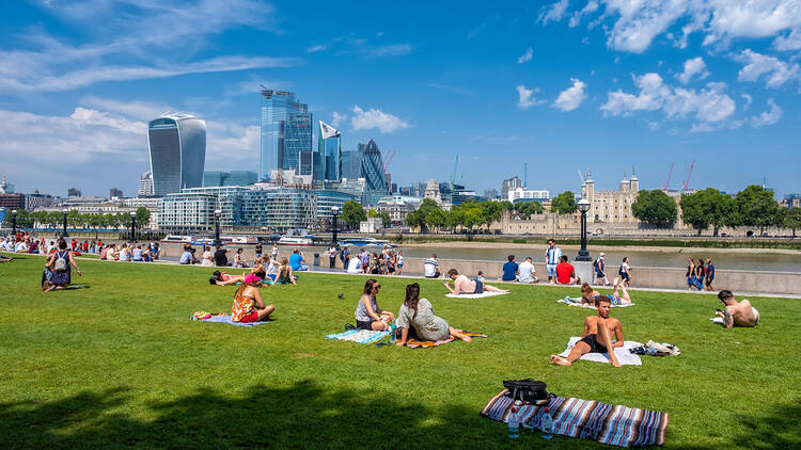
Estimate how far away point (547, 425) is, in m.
5.77
